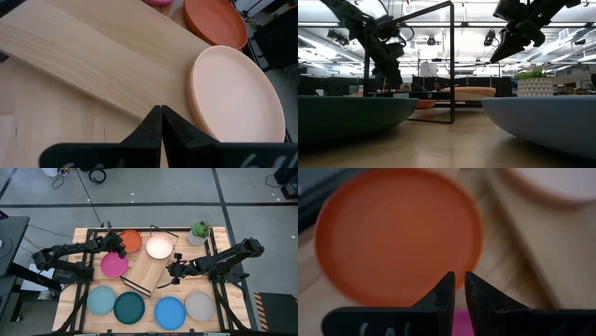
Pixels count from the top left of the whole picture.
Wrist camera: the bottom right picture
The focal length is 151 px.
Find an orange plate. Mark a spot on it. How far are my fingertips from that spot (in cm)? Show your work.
Where the fingertips would meet: pixel (461, 280), depth ~ 11.0 cm
Orange plate: pixel (396, 233), depth ~ 19.6 cm
Forward = object depth - fingertip depth = 19.6 - 11.0 = 8.6 cm
Right of the fingertips ~ -7.7 cm
Down from the fingertips ~ -4.5 cm
Straight-line distance = sqrt(forward**2 + right**2 + down**2) = sqrt(8.6**2 + (-7.7)**2 + (-4.5)**2) = 12.4 cm
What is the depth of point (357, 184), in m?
0.191
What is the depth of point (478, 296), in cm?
7.4
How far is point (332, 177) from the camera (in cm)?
20.0
